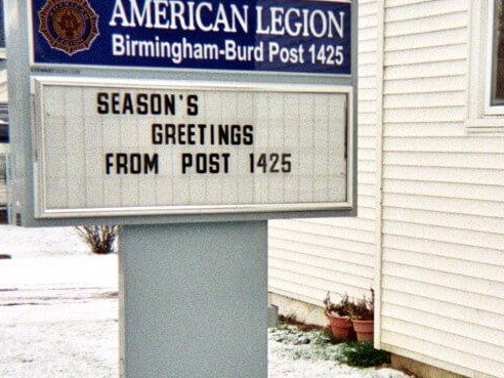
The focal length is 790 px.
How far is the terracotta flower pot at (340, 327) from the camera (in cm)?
806.2
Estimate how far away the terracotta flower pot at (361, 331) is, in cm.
780.9
